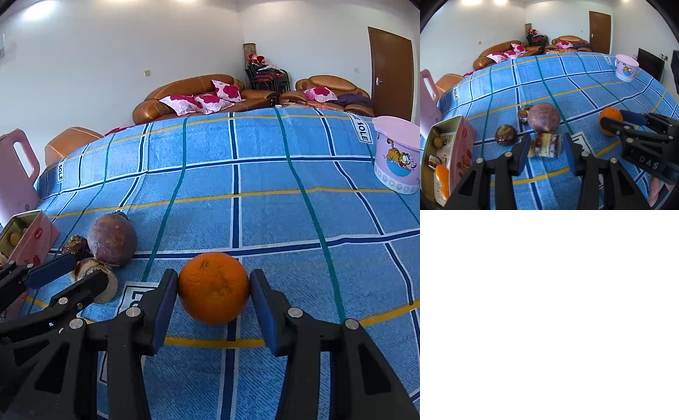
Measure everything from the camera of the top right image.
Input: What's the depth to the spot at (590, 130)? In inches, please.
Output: About 6.0 in from the camera.
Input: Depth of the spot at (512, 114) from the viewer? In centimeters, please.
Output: I'd estimate 19.3 cm.
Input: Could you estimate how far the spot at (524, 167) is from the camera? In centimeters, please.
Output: About 11.7 cm from the camera.
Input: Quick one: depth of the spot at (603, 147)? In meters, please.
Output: 0.127 m or so.
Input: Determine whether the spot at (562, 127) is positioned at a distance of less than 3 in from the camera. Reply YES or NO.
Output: NO.
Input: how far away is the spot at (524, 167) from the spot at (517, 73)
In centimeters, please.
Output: Just about 24.9 cm.
